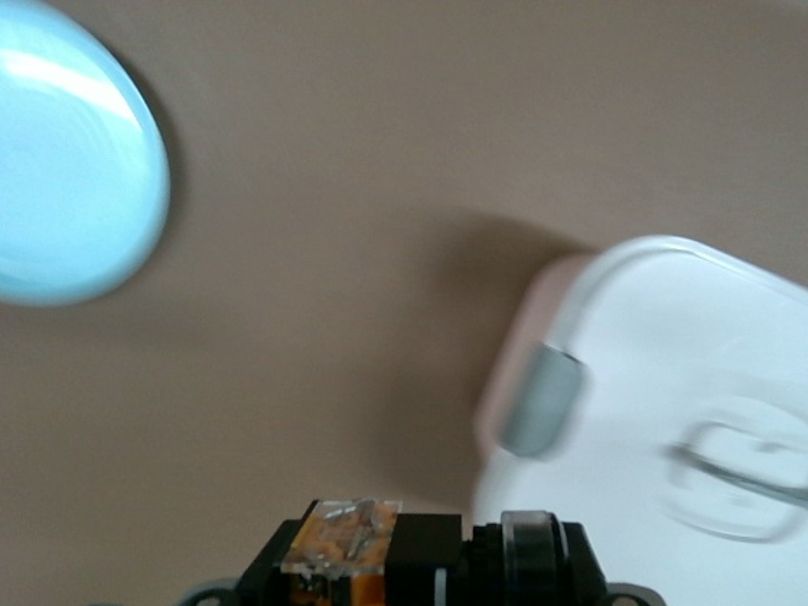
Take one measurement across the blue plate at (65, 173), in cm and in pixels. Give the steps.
Real size ≈ 17.5 cm
Opposite edges: (85, 31), (85, 299)
Size in the image = 299 - 31 = 268 px
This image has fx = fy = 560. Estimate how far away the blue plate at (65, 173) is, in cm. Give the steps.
Distance from the camera = focal length × real size / size in the image = 560 × 17.5 / 268 = 36.6 cm
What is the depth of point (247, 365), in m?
0.441
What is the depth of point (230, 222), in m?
0.409
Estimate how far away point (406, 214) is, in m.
0.431
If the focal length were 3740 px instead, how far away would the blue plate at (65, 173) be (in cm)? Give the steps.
Distance from the camera = focal length × real size / size in the image = 3740 × 17.5 / 268 = 244.2 cm
